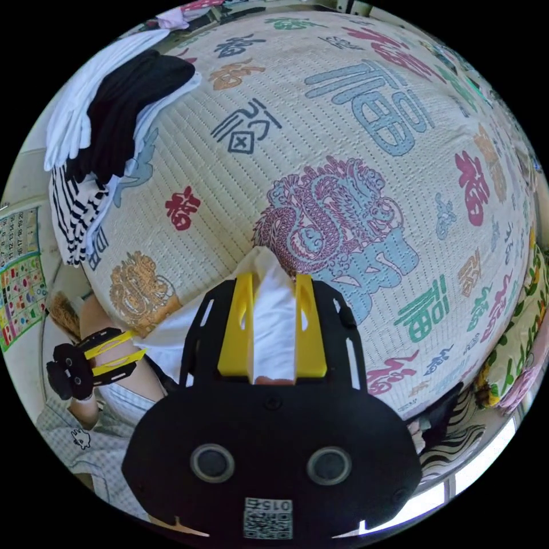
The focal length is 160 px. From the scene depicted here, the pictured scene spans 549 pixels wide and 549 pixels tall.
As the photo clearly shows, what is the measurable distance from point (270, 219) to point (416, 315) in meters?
0.220

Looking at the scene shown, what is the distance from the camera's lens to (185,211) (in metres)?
0.150

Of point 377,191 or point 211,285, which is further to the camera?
point 211,285

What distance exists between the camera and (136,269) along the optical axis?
181mm

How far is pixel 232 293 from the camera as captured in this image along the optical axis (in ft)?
0.318

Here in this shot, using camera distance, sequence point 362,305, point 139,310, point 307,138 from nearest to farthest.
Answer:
point 307,138 < point 362,305 < point 139,310

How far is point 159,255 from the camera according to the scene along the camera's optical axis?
0.170 metres

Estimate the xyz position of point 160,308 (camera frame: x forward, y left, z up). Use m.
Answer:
(0.195, 0.165, -0.043)

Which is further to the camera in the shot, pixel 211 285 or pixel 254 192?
pixel 211 285

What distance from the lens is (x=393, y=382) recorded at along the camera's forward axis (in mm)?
203

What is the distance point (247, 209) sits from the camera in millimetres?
145

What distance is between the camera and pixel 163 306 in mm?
193

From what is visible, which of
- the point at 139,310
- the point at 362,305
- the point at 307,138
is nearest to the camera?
the point at 307,138

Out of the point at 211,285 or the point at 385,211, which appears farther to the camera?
the point at 211,285

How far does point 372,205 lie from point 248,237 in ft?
0.419

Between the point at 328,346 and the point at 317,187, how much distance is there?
5.23 inches

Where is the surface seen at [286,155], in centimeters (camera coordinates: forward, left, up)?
(12.5, -1.1, 11.5)

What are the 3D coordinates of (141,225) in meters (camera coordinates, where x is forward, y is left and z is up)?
(0.160, 0.175, 0.069)

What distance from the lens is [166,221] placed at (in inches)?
6.13

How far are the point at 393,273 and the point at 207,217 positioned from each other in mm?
209

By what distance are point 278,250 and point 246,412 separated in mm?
134

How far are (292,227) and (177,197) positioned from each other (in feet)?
0.430

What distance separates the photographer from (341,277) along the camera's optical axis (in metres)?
0.157
